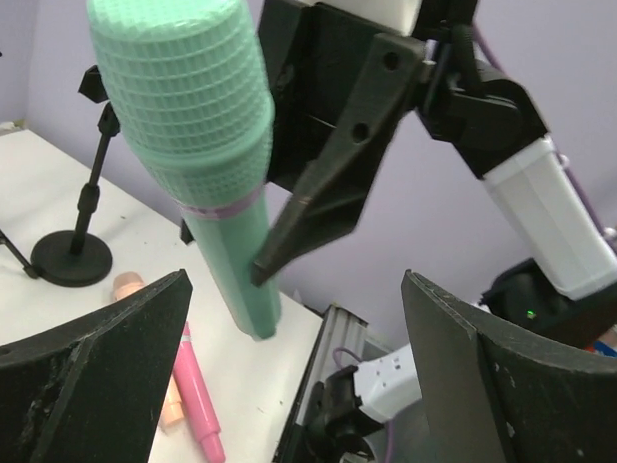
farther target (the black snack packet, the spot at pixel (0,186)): no black snack packet in view
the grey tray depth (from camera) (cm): not in the image
